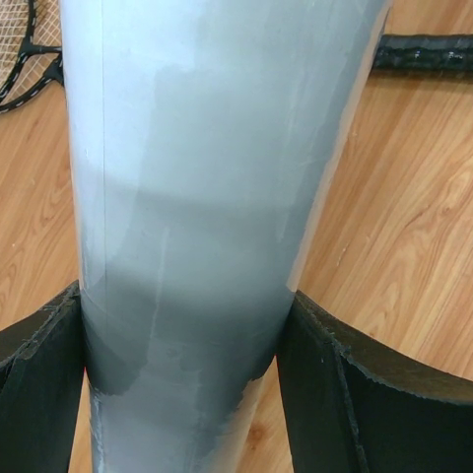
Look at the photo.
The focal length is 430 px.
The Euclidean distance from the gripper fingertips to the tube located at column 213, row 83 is 9.4 cm.
